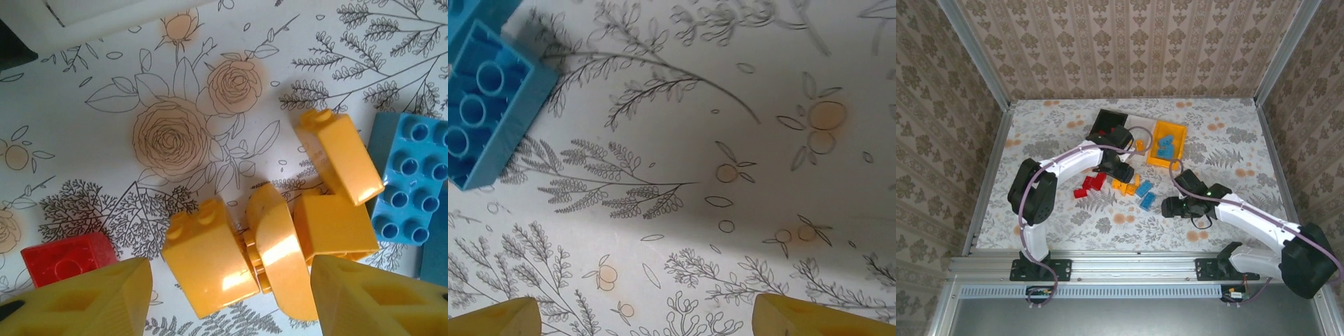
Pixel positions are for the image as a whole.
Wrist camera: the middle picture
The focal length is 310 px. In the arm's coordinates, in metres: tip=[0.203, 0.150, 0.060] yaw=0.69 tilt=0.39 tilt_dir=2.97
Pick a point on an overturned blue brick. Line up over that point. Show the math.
Overturned blue brick: at (477, 120)
Where the gripper would land: (674, 254)
Offset right in the image: about -0.082 m
Offset up in the image: about 0.061 m
Image right, in the arm's axes = (cos(yaw), sin(yaw)) = (cos(0.69), sin(0.69)) = (0.771, 0.637)
Image up, in the arm's axes = (-sin(yaw), cos(yaw)) = (-0.637, 0.771)
Move = offset right * image right + offset up * image up = -0.082 * (0.771, 0.637) + 0.061 * (-0.637, 0.771) = (-0.102, -0.005) m
New position = tip + move = (0.203, 0.150) + (-0.102, -0.005) = (0.101, 0.145) m
Distance to move = sqrt((-0.102)^2 + (-0.005)^2) = 0.102 m
Lined up already (within 0.02 m)? 0.102 >= 0.02, so no
